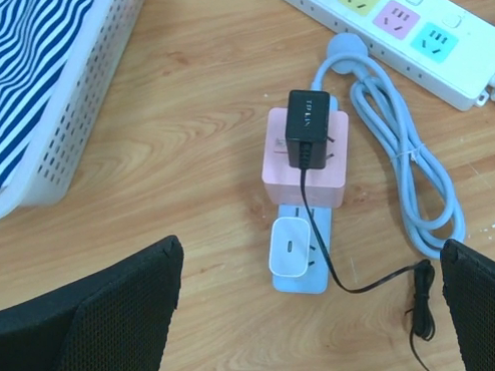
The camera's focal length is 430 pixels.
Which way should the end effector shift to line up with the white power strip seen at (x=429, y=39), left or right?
I'm going with right.
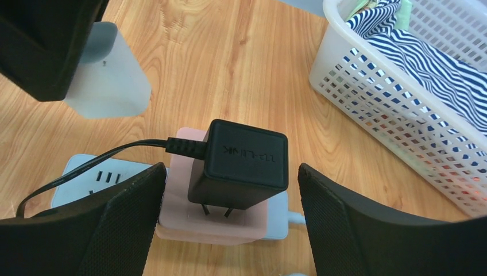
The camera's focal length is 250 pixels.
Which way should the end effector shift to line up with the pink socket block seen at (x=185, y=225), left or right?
I'm going with left.
